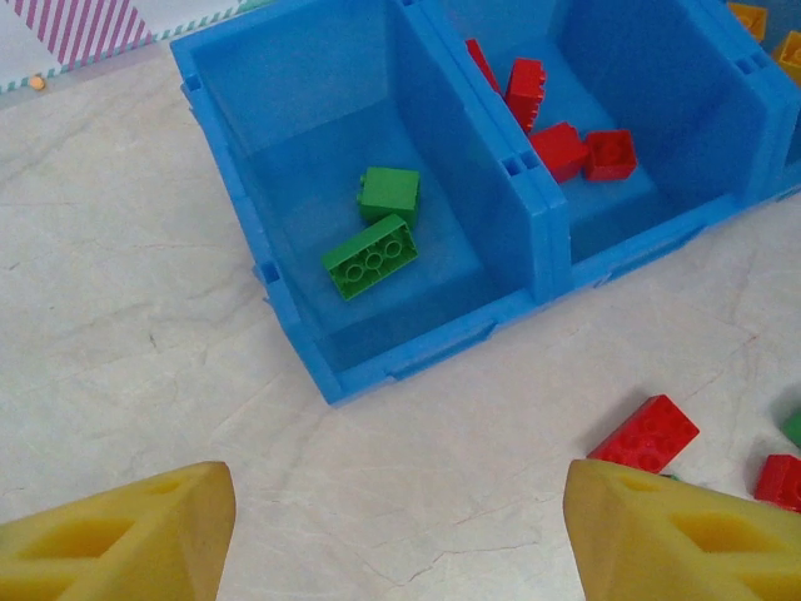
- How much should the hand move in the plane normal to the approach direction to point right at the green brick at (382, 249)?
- 0.8 centimetres to the left; 4.6 centimetres down
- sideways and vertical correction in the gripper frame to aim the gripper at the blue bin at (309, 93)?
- 6.3 centimetres to the left; 5.2 centimetres up
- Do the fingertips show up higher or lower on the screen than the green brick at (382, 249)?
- Lower
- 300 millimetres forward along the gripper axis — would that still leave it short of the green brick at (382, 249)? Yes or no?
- No
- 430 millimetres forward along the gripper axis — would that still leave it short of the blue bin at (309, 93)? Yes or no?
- No
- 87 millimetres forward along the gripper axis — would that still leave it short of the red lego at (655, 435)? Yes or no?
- Yes
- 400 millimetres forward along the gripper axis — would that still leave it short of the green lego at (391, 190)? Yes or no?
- No
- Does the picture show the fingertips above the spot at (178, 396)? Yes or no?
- No
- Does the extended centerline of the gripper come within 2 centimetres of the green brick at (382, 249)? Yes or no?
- No
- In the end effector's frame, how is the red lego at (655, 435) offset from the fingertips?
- 16.7 centimetres to the right; 14.0 centimetres down; 17.4 centimetres forward
